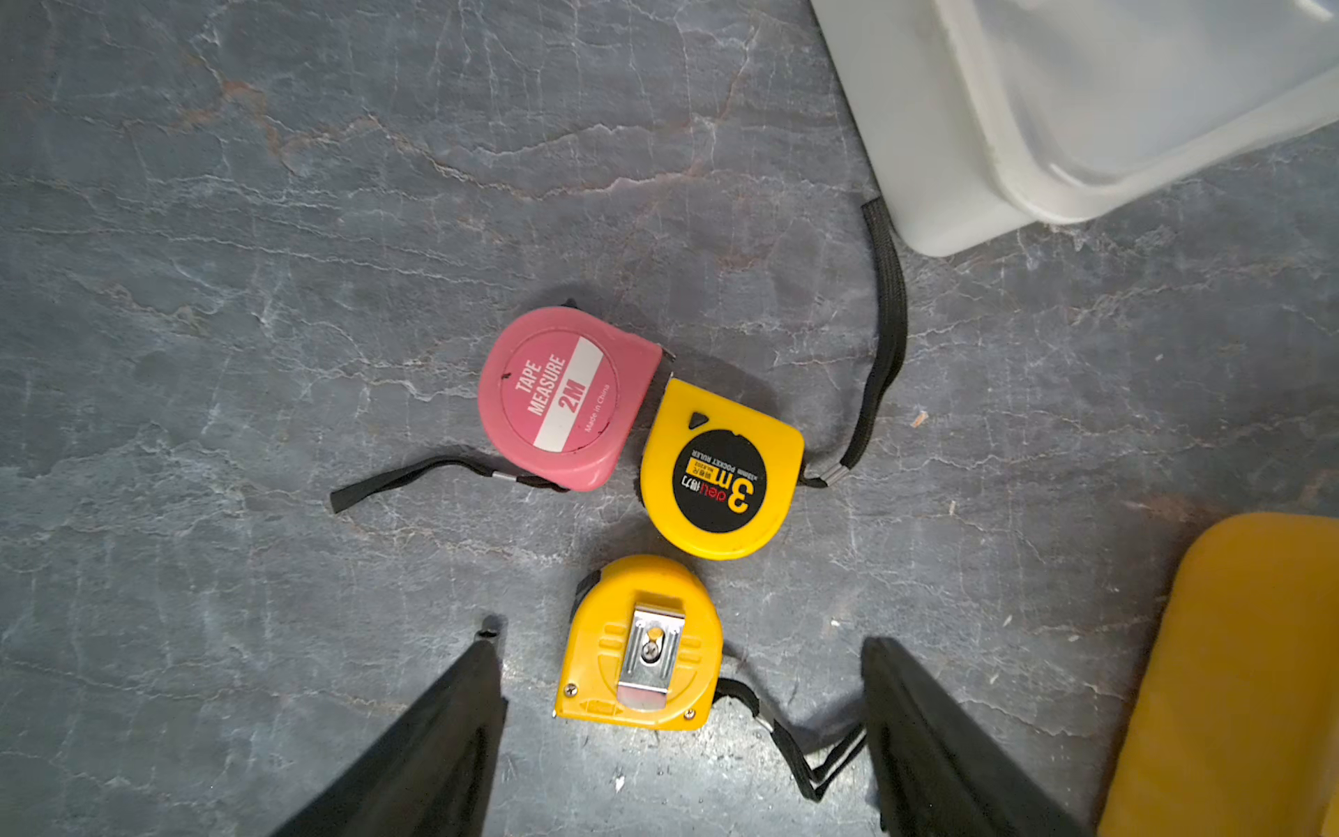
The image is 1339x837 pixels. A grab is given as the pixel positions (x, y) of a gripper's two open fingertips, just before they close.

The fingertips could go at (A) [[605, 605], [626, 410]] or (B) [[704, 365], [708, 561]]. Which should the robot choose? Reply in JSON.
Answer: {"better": "B", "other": "slips"}

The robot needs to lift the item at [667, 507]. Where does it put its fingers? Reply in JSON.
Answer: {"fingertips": [[616, 436], [799, 508]]}

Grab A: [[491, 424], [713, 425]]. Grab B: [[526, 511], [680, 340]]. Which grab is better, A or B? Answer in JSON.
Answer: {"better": "B", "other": "blocked"}

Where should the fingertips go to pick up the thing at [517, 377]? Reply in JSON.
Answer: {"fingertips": [[482, 500], [637, 318]]}

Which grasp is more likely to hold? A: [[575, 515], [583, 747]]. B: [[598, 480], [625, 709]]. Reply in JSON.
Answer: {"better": "A", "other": "blocked"}

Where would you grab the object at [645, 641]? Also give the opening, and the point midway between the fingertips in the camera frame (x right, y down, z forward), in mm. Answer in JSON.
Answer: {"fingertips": [[546, 610], [741, 645]], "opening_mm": 79, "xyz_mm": [-12, 82, 186]}

